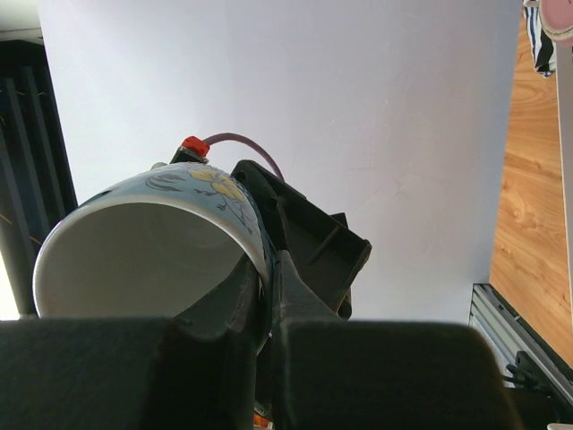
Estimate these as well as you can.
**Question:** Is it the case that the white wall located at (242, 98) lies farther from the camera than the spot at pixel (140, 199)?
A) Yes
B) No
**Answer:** A)

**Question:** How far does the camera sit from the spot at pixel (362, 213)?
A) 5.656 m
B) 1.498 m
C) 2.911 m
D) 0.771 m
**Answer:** D)

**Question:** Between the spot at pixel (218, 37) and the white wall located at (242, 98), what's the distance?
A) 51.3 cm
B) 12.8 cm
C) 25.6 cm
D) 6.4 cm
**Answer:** B)

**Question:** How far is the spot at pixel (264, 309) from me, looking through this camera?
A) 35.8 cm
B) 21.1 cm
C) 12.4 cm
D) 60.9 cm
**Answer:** C)

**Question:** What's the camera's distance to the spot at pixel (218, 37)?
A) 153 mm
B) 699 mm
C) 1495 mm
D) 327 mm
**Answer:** B)

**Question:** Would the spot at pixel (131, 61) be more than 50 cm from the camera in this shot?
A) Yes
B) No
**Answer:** A)

